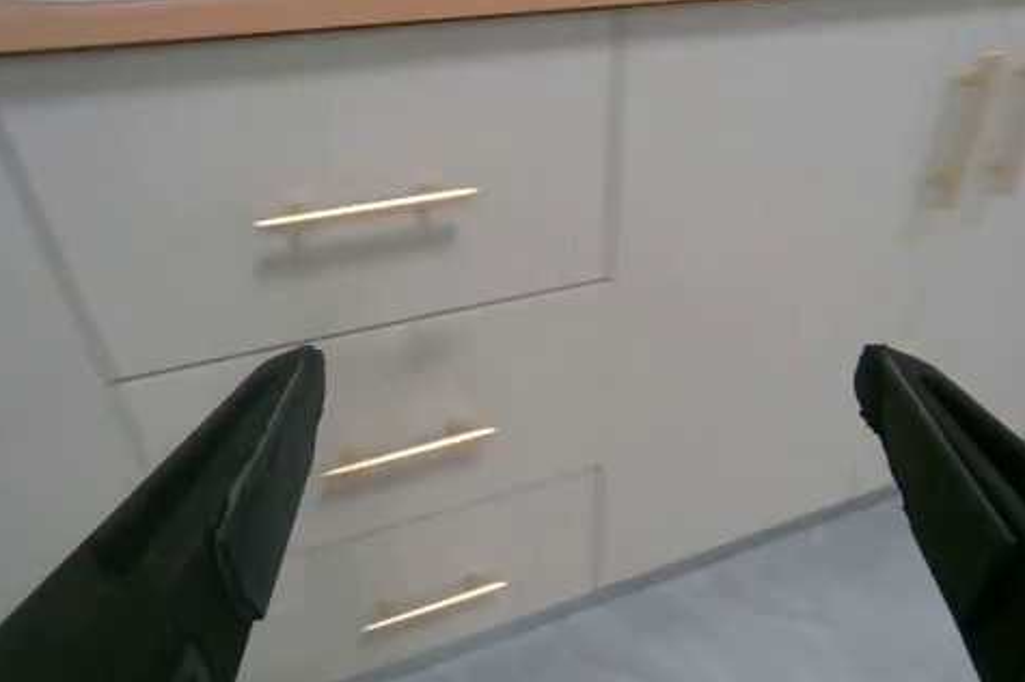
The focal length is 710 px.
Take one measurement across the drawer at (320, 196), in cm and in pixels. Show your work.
Physical size ≈ 38.0 cm
Edge pixels: (49, 219), (602, 174)
Apparent size = sqrt((602 - 49)^2 + (219 - 174)^2) = 555 px
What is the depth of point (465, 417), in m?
0.648
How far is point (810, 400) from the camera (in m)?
0.859
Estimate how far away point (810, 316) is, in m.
0.767
